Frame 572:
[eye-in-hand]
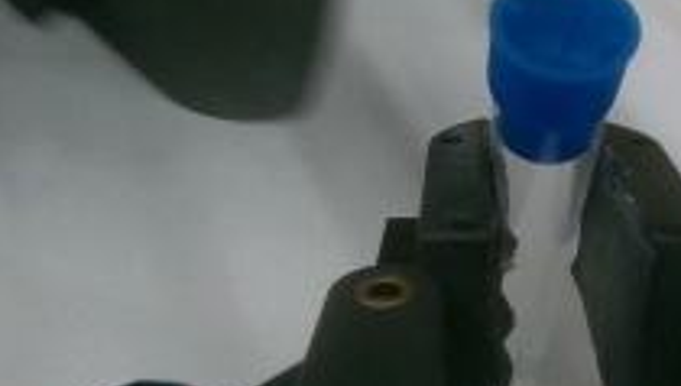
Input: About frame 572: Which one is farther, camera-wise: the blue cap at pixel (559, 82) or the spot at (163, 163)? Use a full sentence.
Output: From the camera's viewpoint, the farther of the blue cap at pixel (559, 82) and the spot at (163, 163) is the spot at (163, 163).
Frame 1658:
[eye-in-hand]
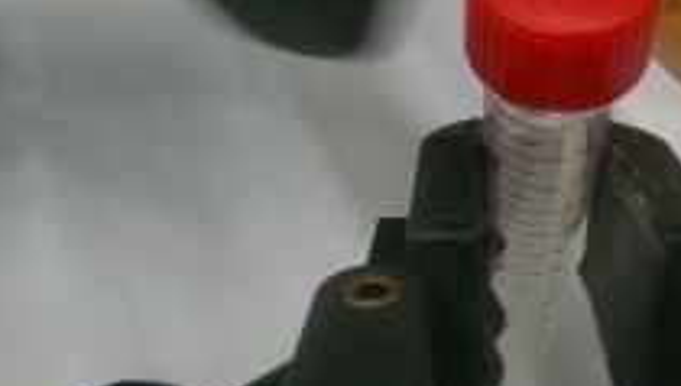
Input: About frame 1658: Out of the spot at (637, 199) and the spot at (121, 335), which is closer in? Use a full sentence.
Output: In the comparison between the spot at (637, 199) and the spot at (121, 335), the closer to the camera is the spot at (637, 199).
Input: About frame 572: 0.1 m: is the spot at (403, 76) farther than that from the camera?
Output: yes
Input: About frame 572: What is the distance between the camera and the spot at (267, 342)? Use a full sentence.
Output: The spot at (267, 342) sits 0.216 m from the camera.
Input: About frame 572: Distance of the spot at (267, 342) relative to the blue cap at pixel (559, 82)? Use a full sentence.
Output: distance from the blue cap at pixel (559, 82) to the spot at (267, 342) is roughly 0.168 m
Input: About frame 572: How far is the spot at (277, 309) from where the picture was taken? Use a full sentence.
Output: The spot at (277, 309) is at a depth of 0.221 m.
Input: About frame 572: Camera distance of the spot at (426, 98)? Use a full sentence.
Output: The z-distance from the camera to the spot at (426, 98) is 0.253 m.
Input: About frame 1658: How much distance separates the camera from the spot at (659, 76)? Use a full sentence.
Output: Measured from the camera, the spot at (659, 76) is 0.277 m away.
